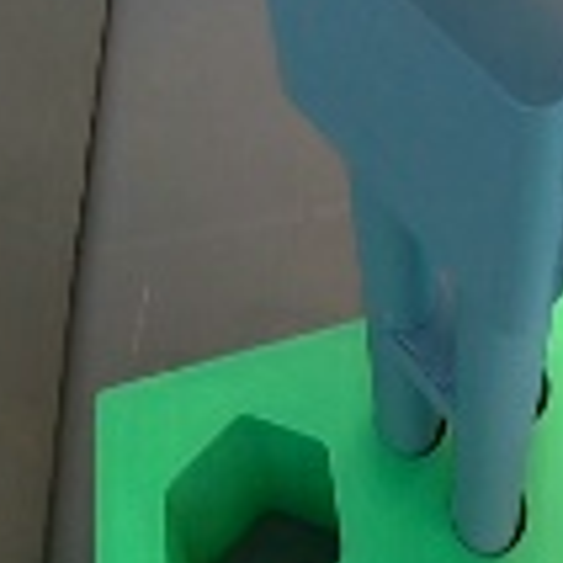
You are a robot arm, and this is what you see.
pixel (316, 172) to pixel (438, 475) dist (meters) = 0.15
sensor-to-pixel (82, 401) distance (meters) = 0.33
pixel (246, 507) farther than pixel (438, 475) by (meters) = 0.05
farther from viewpoint pixel (316, 172) vs pixel (209, 544) = pixel (316, 172)
pixel (321, 183) camera distance (meters) = 0.36
pixel (289, 305) depth value (meters) = 0.33
line length pixel (246, 507) to pixel (321, 183) (meters) = 0.12
